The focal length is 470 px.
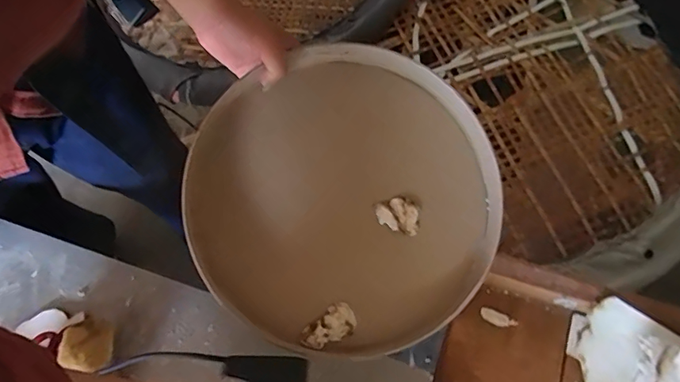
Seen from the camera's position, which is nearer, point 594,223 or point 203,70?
point 594,223

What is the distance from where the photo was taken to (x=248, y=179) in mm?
514

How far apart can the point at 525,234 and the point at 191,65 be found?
2.479ft

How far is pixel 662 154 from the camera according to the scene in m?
0.876

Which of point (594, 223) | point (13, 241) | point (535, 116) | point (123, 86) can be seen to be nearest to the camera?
point (123, 86)

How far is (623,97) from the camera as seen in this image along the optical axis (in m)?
0.944

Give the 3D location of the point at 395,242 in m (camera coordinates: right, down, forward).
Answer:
(0.057, 0.053, 0.486)

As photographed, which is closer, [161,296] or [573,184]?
[161,296]

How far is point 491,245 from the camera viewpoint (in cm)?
49.9

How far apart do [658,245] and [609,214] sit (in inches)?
3.61

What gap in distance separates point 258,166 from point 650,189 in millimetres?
736

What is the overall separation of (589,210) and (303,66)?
62.5 cm

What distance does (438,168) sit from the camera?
0.496 meters

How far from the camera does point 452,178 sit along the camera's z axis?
19.57 inches

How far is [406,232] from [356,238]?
5.2 centimetres

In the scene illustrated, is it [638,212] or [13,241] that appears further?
[638,212]

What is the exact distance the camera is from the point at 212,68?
1012 millimetres

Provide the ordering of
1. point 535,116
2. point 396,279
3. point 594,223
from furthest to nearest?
point 535,116 → point 594,223 → point 396,279

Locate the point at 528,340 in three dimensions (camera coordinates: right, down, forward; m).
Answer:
(0.213, 0.169, 0.536)

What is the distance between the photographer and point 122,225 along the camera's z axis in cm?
107.8

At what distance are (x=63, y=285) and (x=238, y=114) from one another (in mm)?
326

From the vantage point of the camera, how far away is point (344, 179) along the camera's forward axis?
49.9 centimetres

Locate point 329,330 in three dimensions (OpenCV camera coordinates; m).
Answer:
(-0.010, 0.136, 0.461)
